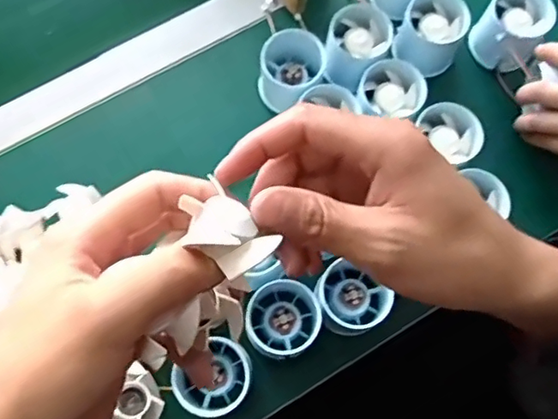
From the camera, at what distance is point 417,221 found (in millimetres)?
239

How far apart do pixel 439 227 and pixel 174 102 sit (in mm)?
378

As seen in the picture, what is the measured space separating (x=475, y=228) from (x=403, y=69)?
24.2cm

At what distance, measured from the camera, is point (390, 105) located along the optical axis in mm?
450

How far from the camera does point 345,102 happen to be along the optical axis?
0.445m

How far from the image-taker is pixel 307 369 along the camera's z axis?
0.435m

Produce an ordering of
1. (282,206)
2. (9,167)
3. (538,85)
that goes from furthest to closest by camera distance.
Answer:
(9,167)
(538,85)
(282,206)

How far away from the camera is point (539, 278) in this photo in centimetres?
25.9

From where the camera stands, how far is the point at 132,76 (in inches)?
20.81

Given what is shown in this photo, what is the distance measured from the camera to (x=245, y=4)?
527mm

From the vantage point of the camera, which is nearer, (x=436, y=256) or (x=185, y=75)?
(x=436, y=256)

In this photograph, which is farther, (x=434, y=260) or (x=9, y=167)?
(x=9, y=167)

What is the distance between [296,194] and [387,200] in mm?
41

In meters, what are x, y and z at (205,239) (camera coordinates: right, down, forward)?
(-0.029, 0.012, 0.218)

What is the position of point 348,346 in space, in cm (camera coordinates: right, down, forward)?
(5.4, 10.7, 43.8)

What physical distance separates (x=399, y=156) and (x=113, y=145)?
37.7cm

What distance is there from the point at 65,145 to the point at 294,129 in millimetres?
336

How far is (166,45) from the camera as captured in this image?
538mm

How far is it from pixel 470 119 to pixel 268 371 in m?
0.251

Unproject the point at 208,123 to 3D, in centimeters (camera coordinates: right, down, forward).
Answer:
(-7.3, -8.9, 57.9)

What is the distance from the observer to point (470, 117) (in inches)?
17.21

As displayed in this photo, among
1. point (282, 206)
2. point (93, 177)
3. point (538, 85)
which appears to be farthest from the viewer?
point (93, 177)

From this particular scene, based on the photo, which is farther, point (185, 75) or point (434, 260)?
point (185, 75)
